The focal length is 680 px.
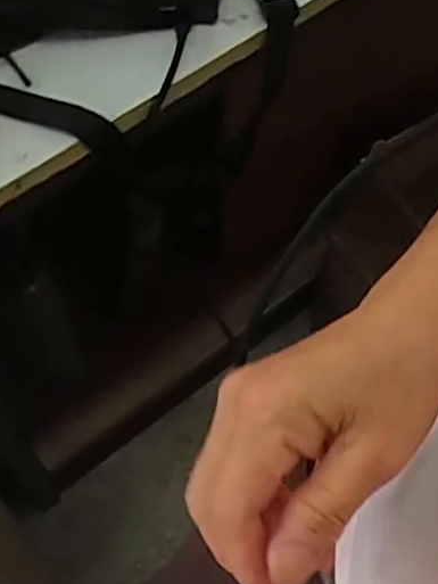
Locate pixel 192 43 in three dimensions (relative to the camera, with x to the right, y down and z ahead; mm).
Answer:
(-21, -190, 528)

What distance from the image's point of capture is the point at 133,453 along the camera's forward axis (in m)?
1.117

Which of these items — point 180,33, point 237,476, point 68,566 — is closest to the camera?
point 237,476

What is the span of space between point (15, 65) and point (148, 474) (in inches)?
30.49

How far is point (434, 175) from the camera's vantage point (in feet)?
3.012

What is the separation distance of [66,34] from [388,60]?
2.228ft

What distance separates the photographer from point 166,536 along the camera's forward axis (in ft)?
3.471

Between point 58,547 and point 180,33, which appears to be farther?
point 58,547

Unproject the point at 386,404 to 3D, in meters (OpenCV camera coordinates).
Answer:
(0.055, 0.037, 0.226)

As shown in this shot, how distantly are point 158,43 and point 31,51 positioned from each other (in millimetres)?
91

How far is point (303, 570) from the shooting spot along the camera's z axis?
0.752ft

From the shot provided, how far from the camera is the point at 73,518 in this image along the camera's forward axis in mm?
1046

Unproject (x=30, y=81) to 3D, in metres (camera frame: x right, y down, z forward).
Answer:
(-0.133, -0.148, 0.478)

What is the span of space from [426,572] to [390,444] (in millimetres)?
81

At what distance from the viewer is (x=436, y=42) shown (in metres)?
1.027

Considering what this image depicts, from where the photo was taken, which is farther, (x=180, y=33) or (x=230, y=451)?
(x=180, y=33)

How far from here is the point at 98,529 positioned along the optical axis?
1.048 metres

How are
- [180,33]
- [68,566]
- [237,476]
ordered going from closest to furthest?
[237,476] → [180,33] → [68,566]

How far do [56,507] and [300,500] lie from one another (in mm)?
908

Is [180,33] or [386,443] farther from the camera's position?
[180,33]

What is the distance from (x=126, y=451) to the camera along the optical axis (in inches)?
43.95

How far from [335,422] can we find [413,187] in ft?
2.500

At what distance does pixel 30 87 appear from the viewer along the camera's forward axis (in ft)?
1.563
